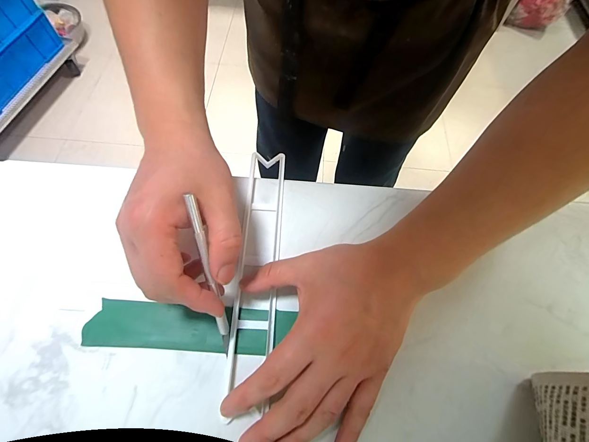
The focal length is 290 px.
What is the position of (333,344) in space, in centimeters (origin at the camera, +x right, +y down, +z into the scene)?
(2.7, 8.4, 19.5)

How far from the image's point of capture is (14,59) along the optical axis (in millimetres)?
1241

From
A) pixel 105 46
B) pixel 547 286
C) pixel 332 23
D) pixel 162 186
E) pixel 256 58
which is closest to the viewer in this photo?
pixel 162 186

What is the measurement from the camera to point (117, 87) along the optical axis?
1.570 m

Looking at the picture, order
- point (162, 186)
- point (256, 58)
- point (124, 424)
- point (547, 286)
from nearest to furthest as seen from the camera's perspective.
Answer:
1. point (162, 186)
2. point (124, 424)
3. point (547, 286)
4. point (256, 58)

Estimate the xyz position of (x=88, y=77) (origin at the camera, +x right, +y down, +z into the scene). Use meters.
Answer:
(-1.105, -0.767, 1.535)

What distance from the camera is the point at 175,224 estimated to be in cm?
18.8

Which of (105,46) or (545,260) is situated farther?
(105,46)

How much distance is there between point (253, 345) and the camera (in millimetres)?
236

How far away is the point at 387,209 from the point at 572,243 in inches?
7.28

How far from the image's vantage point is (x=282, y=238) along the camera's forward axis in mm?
277

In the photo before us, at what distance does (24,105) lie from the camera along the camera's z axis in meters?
1.312

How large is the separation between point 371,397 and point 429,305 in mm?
93

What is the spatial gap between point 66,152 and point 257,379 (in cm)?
161.6

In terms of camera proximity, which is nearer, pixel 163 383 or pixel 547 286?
pixel 163 383

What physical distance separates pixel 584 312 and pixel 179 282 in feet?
1.133

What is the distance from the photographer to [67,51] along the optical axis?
4.756 feet

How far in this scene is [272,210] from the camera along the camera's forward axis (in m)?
0.287

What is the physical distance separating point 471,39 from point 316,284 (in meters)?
0.420

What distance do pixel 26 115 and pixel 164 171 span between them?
68.22 inches

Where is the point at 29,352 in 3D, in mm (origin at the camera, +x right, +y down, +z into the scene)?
(-215, 106, 232)

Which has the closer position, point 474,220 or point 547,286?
point 474,220

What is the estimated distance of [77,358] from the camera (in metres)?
0.230
